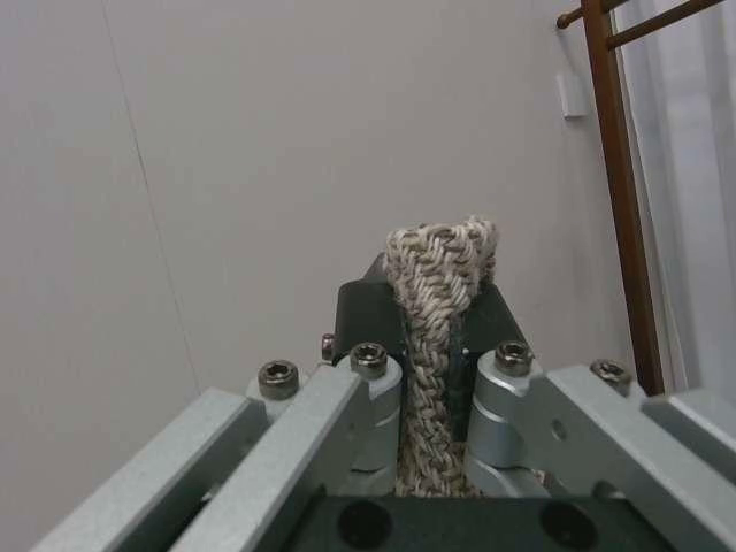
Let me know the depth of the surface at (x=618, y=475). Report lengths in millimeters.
Approximately 83 mm.
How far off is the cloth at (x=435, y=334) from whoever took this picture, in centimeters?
14.3 cm, roughly.
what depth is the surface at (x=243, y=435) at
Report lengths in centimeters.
Looks like 9.8 cm.
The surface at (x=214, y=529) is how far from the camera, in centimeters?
Roughly 6.7 cm.
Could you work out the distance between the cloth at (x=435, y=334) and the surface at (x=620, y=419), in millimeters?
Straight line: 63 mm.
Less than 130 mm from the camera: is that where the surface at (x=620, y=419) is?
yes
